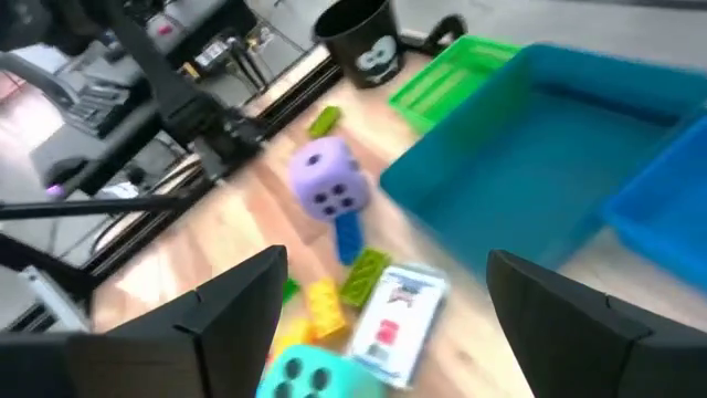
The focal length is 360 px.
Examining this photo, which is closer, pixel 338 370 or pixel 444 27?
pixel 338 370

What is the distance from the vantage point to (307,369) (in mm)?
284

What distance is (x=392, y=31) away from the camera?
58.1 cm

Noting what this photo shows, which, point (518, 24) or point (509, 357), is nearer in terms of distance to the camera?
point (509, 357)

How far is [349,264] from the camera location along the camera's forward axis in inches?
16.52

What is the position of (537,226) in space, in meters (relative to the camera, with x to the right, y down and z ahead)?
(0.182, 0.026, 0.356)

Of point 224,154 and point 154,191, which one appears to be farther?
point 154,191

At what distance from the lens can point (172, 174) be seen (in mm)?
776

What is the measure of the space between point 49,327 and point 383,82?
73.9 centimetres

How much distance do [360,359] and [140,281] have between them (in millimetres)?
458

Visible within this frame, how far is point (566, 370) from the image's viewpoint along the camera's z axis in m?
0.072

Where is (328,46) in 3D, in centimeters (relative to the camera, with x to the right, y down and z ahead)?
(-4.3, -25.4, 59.5)

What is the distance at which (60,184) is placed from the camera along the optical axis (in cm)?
86.1

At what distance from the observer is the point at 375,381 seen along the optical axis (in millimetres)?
299

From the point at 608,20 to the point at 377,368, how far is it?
2.103m

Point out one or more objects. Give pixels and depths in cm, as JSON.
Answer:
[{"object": "yellow brick", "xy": [322, 306], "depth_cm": 38.8}, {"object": "playing card", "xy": [394, 315], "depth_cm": 34.7}, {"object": "purple die", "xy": [326, 184], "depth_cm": 42.7}, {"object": "cyan dotted die", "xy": [298, 375], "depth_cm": 28.6}]

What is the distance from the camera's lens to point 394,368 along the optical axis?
12.48 inches

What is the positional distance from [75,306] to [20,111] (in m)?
4.784
